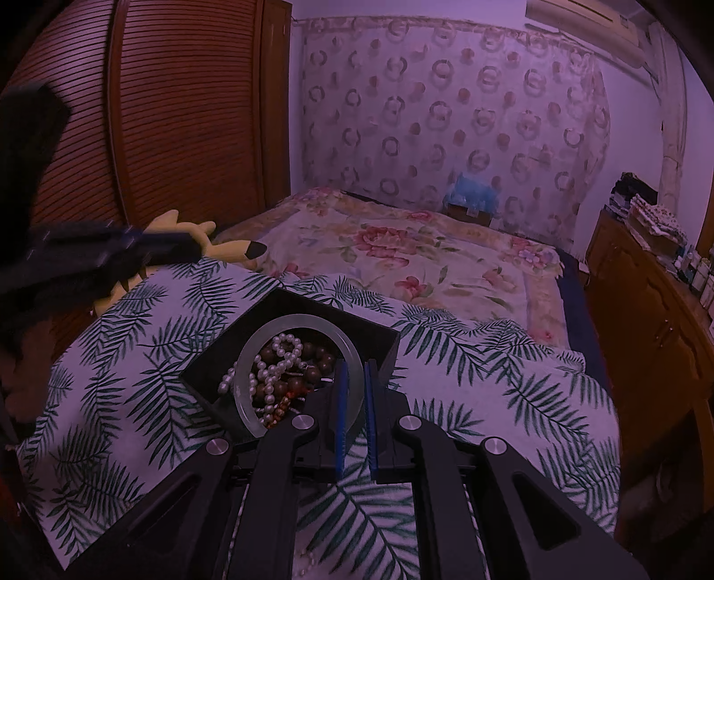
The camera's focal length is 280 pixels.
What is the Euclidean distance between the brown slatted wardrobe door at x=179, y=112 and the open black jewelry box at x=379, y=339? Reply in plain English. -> The actual distance between the brown slatted wardrobe door at x=179, y=112 and the open black jewelry box at x=379, y=339 is close to 1.070 m.
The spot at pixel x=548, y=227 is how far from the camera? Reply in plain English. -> Judging by eye, the spot at pixel x=548, y=227 is 1.539 m from the camera.
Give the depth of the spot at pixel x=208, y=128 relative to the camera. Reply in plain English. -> The spot at pixel x=208, y=128 lies at roughly 0.825 m from the camera.
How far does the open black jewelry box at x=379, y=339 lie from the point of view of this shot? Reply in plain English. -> In this image, the depth of the open black jewelry box at x=379, y=339 is roughly 0.221 m.
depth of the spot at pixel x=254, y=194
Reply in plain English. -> From where the picture was taken, the spot at pixel x=254, y=194 is about 1.228 m away.
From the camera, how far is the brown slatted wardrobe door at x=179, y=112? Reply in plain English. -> In this image, the depth of the brown slatted wardrobe door at x=179, y=112 is roughly 0.662 m.
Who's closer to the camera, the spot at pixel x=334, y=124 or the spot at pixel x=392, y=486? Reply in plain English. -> In the comparison between the spot at pixel x=334, y=124 and the spot at pixel x=392, y=486, the closer to the camera is the spot at pixel x=392, y=486.
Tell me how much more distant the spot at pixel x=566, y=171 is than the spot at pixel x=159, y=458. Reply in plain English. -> Measured from the camera, the spot at pixel x=566, y=171 sits behind the spot at pixel x=159, y=458 by 1.115 m.
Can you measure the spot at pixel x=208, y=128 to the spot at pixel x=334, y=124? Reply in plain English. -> A straight line from the spot at pixel x=208, y=128 to the spot at pixel x=334, y=124 would be 1.260 m long.
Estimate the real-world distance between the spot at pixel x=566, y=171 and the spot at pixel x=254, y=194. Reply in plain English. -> The vector from the spot at pixel x=566, y=171 to the spot at pixel x=254, y=194 has a length of 1.935 m.
